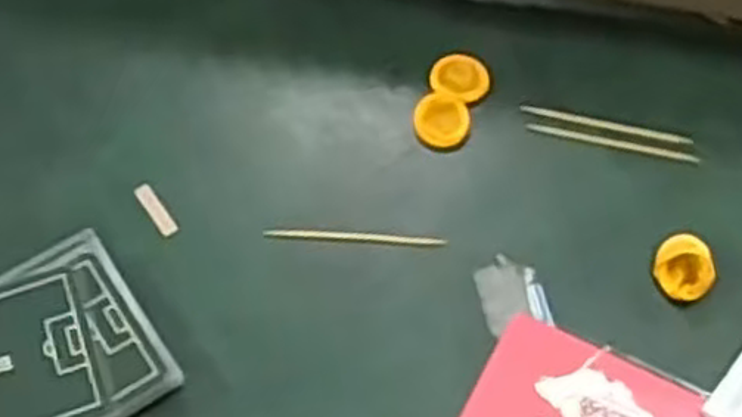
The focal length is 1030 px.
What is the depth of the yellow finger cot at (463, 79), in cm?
37.6
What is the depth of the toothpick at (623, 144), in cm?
36.8
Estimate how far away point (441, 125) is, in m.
0.366
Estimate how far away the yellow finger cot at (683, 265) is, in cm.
34.2
